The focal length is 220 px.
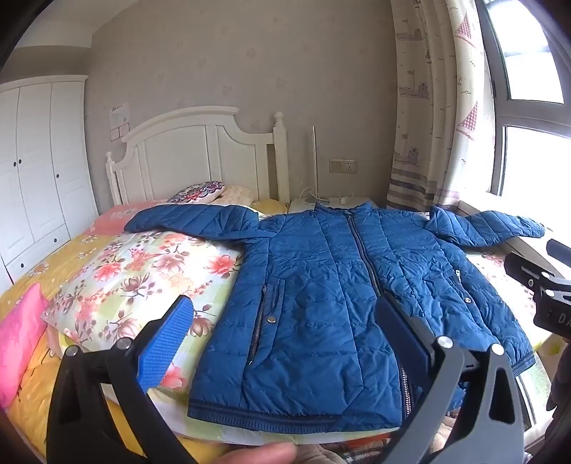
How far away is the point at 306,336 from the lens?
0.884ft

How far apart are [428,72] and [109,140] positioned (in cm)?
233.3

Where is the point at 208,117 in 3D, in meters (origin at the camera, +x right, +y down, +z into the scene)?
(-0.480, -0.748, 1.201)

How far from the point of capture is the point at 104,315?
0.275m

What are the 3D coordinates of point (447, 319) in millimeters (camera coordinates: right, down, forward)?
(244, 127, 242)

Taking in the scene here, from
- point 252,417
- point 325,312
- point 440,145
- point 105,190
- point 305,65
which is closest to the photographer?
point 252,417

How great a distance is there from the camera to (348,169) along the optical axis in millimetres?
1308

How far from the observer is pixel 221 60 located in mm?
1070

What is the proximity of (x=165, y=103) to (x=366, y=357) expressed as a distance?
1762 millimetres

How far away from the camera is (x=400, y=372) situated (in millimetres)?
195

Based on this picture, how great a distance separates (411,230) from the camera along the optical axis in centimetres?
52.3

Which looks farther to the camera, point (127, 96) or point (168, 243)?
point (127, 96)

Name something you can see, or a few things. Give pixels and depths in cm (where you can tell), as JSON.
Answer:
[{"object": "wardrobe", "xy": [36, 161]}, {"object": "white headboard", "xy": [200, 154], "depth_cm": 131.2}, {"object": "blue quilted jacket", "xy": [321, 286], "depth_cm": 35.8}, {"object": "pink pillow", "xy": [18, 336]}, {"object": "floral quilt", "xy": [143, 271], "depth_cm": 38.3}]

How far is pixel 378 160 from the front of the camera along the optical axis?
1261mm

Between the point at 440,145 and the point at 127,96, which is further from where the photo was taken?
the point at 127,96

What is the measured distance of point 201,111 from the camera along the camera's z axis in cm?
118.6

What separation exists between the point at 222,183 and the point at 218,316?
1060 mm

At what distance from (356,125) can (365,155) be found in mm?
199
